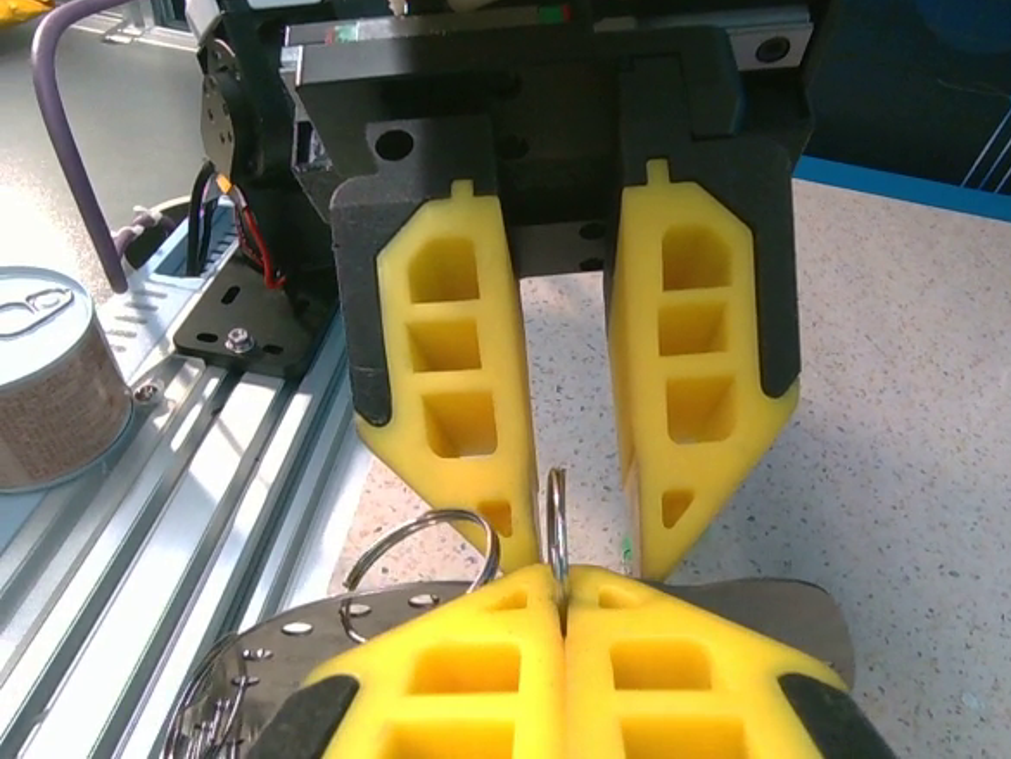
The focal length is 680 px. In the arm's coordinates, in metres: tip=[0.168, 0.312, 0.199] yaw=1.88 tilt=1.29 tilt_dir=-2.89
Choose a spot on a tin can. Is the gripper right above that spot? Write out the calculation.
Tin can: pixel (54, 388)
Where the gripper would land: below the image
Gap right in the image ≈ -0.176 m
Gap up in the image ≈ 0.137 m
Image right, in the arm's axes = (cos(yaw), sin(yaw)) = (cos(1.88), sin(1.88)) = (-0.304, 0.953)
Image up, in the arm's axes = (-sin(yaw), cos(yaw)) = (-0.953, -0.304)
Move = gap right × image right + gap up × image up = -0.176 × (-0.304, 0.953) + 0.137 × (-0.953, -0.304) = (-0.077, -0.209) m
Goal = tip + move = (0.168, 0.312) + (-0.077, -0.209) = (0.091, 0.103) m
Distance to move = √((-0.077)² + (-0.209)²) = 0.223 m
Lined up (within 0.02 m)? 0.223 ≥ 0.02, so no
